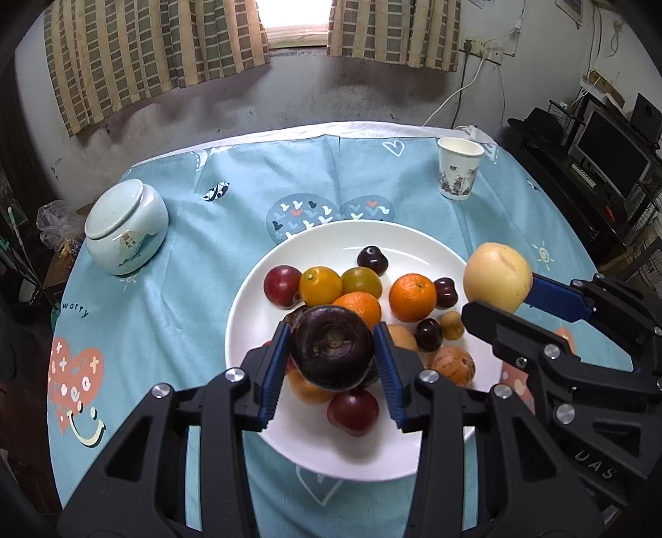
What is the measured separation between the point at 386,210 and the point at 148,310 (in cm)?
32.8

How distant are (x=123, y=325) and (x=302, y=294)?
0.23 meters

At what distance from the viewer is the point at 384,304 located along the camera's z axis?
25.1cm

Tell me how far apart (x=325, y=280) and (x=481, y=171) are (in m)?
0.39

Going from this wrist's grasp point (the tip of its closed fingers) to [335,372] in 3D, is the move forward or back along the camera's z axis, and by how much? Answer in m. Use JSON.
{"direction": "back", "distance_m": 0.023}

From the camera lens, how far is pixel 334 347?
0.11m

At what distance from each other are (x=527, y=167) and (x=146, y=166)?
1.37 metres

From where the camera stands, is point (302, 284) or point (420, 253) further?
point (420, 253)

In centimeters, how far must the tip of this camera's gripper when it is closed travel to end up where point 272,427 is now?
10.9

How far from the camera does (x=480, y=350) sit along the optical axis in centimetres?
20.5

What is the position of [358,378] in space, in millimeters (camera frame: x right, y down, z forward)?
(13, 55, 112)

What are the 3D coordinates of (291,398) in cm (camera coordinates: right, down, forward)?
(-3.4, 11.6, 19.4)

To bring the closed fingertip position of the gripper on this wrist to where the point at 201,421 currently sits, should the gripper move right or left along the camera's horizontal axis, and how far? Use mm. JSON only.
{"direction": "left", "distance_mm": 36}

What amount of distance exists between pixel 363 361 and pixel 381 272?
6.24 inches

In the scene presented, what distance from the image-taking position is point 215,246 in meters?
0.29

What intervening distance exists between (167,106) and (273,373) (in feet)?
3.43

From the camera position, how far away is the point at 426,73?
2.414 ft

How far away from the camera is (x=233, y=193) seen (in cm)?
34.6

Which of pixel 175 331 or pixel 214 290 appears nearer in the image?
pixel 175 331

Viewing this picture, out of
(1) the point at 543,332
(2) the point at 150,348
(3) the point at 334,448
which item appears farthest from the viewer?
(2) the point at 150,348

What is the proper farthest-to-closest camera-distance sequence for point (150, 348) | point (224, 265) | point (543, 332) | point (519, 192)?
1. point (519, 192)
2. point (224, 265)
3. point (150, 348)
4. point (543, 332)

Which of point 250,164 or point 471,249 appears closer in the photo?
point 471,249

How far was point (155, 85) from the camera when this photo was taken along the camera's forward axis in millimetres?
513

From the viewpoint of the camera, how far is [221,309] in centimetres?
24.6

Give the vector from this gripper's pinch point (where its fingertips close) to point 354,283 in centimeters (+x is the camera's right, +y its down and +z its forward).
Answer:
(2.1, -1.6, 9.5)

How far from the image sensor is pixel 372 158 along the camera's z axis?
15.79 inches

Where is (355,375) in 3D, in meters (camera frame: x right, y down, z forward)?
(0.012, 0.053, 0.111)
